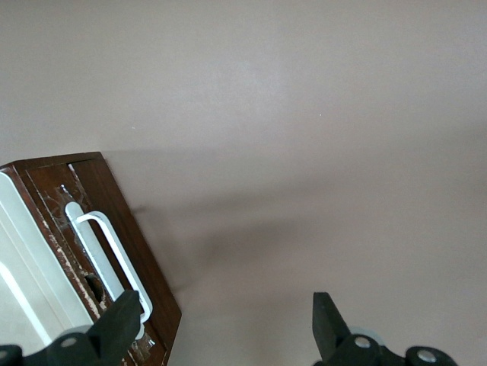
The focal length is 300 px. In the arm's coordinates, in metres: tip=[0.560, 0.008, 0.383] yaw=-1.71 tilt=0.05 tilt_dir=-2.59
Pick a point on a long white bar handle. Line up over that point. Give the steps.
Long white bar handle: at (99, 216)
Spot straight below the gripper: (231, 173)
Gap right in the image ≈ -0.176 m
Gap up in the image ≈ -0.031 m
Image right, in the arm's axes = (cos(yaw), sin(yaw)) = (cos(-1.71), sin(-1.71)) = (-0.139, -0.990)
Image up, in the arm's axes = (-sin(yaw), cos(yaw)) = (0.990, -0.139)
Move = gap right * image right + gap up * image up = -0.176 * (-0.139, -0.990) + (-0.031) * (0.990, -0.139) = (-0.006, 0.179) m
Goal = tip + move = (0.560, 0.008) + (-0.006, 0.179) = (0.554, 0.187) m
Length of the move = sqrt((-0.006)^2 + 0.179^2) = 0.179 m
Lined up already (within 0.02 m)? 0.179 >= 0.02, so no
